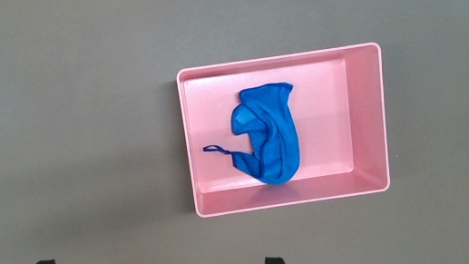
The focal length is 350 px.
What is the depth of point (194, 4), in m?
0.625
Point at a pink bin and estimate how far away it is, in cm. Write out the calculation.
Pixel: (337, 100)
Edge pixels: (186, 144), (384, 116)
Size in the image = sqrt((384 - 186)**2 + (144 - 116)**2) = 200 px
True size ~ 33.3 cm
Distance from the camera = focal length * true size / size in the image = 350 * 33.3 / 200 = 58.3 cm
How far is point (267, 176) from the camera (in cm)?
63.8
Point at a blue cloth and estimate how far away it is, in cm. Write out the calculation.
Pixel: (261, 115)
Edge pixels: (243, 171), (290, 84)
Size in the image = sqrt((290 - 243)**2 + (171 - 84)**2) = 99 px
True size ~ 18.0 cm
Distance from the camera = focal length * true size / size in the image = 350 * 18.0 / 99 = 63.6 cm
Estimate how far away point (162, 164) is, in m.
0.663
